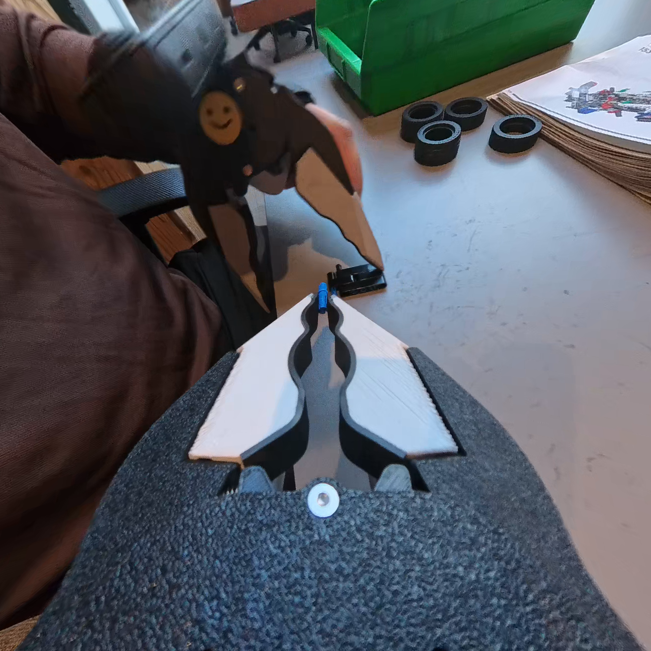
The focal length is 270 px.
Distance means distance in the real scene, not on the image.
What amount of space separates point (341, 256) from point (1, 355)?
236mm

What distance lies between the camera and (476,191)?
0.26 metres

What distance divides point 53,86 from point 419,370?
38.5 centimetres

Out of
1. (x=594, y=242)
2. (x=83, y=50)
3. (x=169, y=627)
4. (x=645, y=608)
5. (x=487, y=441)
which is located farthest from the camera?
(x=83, y=50)

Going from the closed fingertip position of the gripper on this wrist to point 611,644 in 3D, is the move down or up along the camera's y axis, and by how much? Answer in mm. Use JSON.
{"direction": "down", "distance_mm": 60}

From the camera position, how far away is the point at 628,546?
0.421 feet

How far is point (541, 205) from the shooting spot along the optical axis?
233 mm

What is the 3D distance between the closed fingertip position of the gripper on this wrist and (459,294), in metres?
0.12

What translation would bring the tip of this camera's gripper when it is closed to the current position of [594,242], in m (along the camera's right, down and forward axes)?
(0.204, -0.049, 0.054)

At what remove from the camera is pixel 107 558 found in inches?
1.85

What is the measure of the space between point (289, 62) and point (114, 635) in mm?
705

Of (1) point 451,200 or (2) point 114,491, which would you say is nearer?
(2) point 114,491

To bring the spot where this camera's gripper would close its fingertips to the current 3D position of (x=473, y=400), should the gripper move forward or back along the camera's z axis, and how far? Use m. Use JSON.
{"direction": "back", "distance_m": 0.075}

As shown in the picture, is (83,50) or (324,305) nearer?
(324,305)

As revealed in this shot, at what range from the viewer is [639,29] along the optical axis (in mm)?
327

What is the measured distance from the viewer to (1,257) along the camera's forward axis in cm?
17.1

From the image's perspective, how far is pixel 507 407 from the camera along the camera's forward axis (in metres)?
0.17

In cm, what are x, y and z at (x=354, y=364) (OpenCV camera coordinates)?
(1.0, 1.3, 9.1)

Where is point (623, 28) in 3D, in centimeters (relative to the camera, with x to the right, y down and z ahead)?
(36.6, -36.5, 33.5)

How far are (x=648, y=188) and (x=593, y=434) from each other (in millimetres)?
203

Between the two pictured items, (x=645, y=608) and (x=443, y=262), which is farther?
(x=443, y=262)

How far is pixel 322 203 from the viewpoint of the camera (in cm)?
19.0

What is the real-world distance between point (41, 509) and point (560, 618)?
25.4cm

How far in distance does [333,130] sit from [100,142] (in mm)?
257

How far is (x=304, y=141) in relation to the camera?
171mm

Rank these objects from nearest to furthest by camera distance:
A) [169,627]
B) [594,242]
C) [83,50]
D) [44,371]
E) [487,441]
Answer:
1. [169,627]
2. [487,441]
3. [44,371]
4. [594,242]
5. [83,50]

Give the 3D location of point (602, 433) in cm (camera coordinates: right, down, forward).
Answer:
(15.3, 6.0, 15.0)
